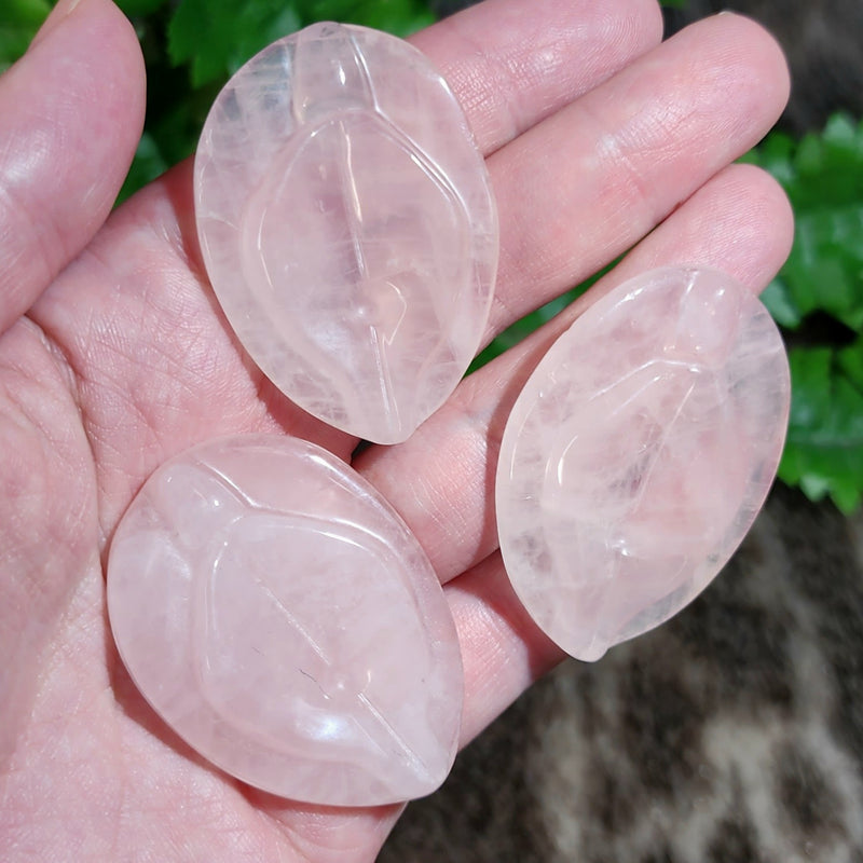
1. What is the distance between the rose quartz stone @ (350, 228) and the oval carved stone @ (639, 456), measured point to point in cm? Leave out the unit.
4.5
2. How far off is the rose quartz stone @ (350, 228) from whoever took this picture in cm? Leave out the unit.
18.1
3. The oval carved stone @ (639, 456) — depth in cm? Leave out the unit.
18.3
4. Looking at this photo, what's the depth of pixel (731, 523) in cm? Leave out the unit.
18.6
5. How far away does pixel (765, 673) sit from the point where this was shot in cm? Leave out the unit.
22.1
